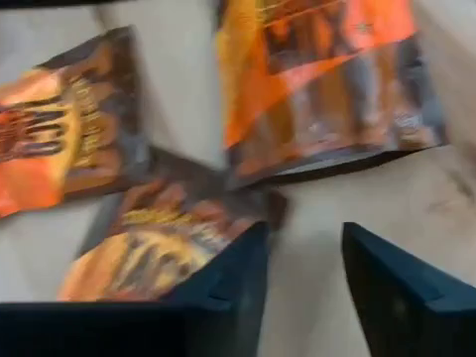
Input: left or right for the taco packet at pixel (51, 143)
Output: The answer is left.
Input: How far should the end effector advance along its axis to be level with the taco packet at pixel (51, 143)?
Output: Approximately 4.6 centimeters.
